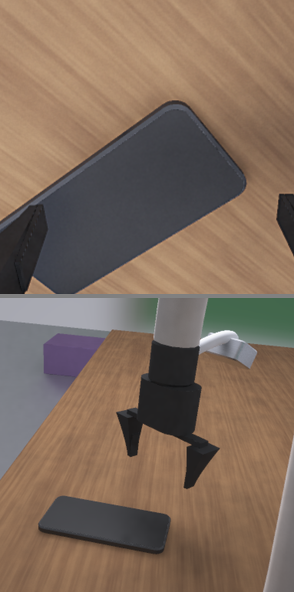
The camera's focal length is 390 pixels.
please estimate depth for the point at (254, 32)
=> 7.1 in.
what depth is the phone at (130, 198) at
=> 8.6 in.
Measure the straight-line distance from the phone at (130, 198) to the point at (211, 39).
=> 3.8 in.
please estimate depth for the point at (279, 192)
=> 9.0 in.
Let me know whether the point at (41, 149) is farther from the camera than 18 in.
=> No.
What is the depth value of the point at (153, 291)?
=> 10.6 in.
